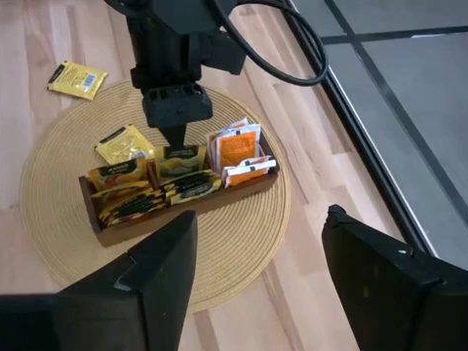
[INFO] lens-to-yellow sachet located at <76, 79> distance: 49.9 centimetres
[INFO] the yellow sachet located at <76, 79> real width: 7.6 centimetres
